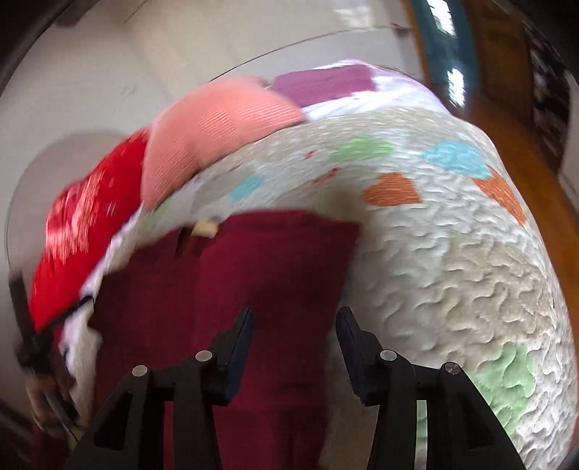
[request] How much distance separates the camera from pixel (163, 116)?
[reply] 16.7in
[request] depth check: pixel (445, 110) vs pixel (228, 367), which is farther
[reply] pixel (445, 110)
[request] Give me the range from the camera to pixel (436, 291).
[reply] 5.3in
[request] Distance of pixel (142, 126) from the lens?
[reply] 55.1in
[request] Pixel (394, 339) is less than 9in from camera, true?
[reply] yep
